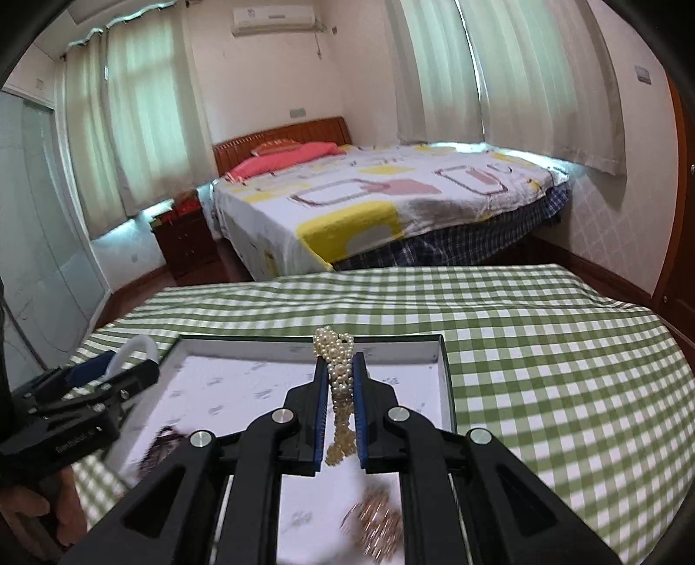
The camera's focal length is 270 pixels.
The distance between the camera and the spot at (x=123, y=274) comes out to 1.926 meters.
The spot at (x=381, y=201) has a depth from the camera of 0.530 meters.
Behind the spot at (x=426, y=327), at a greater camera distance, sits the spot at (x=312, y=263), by 0.186 meters.
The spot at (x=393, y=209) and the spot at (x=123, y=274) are 2.589 meters apart.
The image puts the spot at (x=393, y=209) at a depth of 0.518 meters.
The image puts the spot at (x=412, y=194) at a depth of 0.566 meters.
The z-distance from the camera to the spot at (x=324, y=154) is 1.940 meters.
